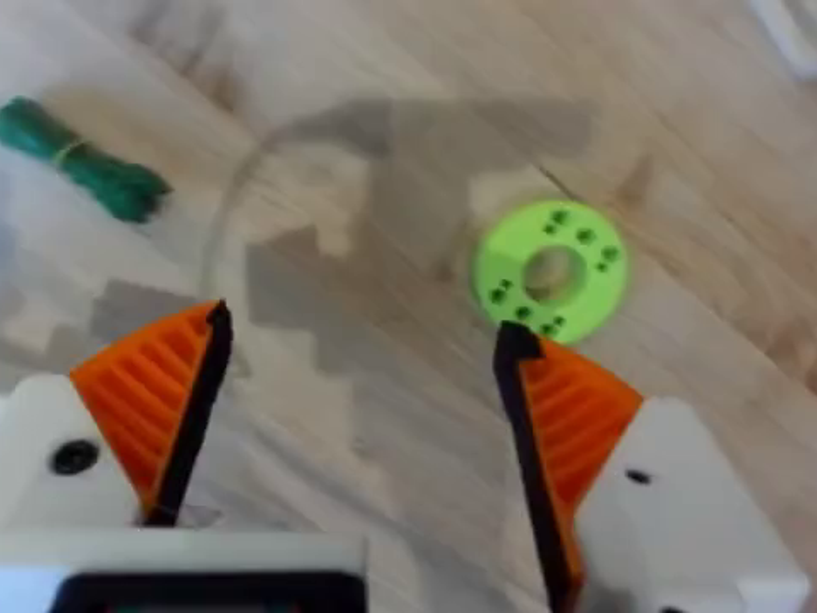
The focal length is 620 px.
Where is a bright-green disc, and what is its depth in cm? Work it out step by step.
Pixel: (555, 227)
Opposite edges: (481, 244), (623, 289)
Apparent size = sqrt((623 - 481)^2 + (289 - 244)^2) = 149 px
True size ≈ 8.9 cm
Depth = focal length * true size / apparent size = 620 * 8.9 / 149 = 37.0 cm
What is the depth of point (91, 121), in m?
0.36
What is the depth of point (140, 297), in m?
0.39
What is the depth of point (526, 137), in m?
0.37
